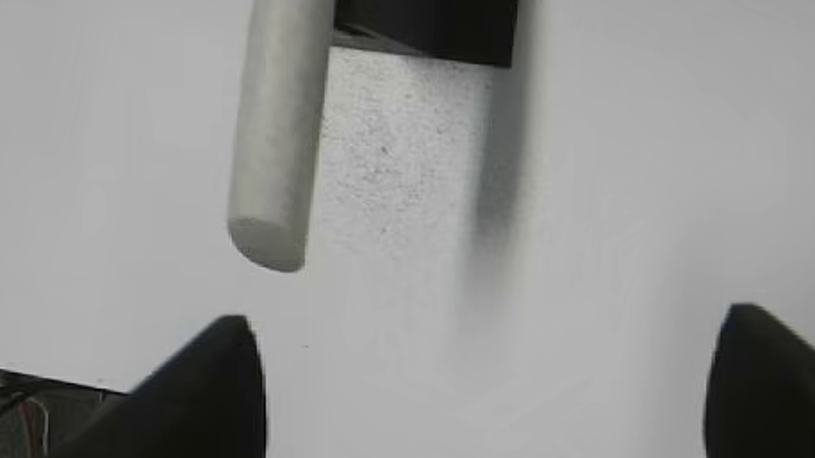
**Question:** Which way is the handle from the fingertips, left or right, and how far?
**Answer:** left by 4.8 centimetres

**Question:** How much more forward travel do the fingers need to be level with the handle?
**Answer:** 10.9 centimetres

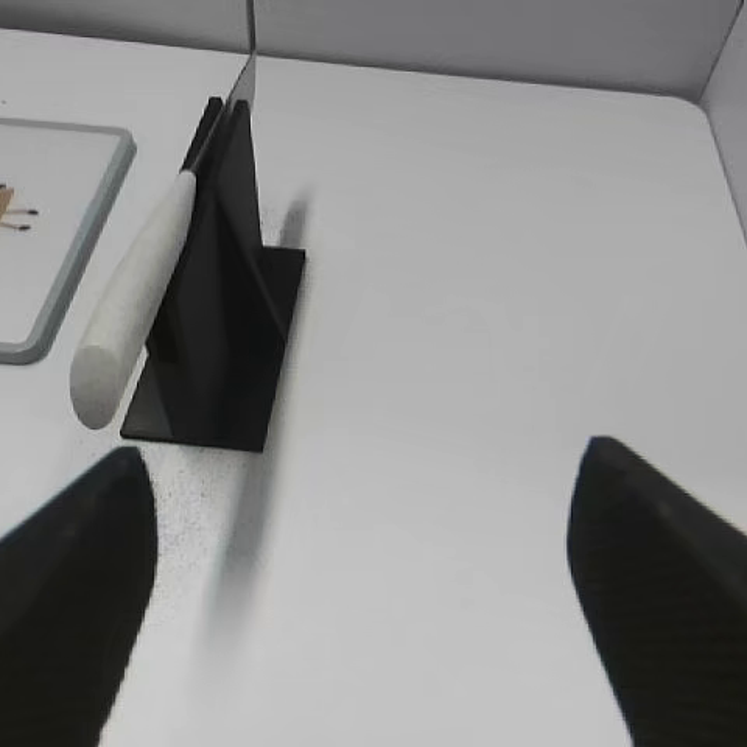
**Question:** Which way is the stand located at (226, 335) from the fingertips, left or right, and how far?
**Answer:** left by 7.3 centimetres

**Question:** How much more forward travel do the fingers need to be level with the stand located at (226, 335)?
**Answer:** 28.3 centimetres

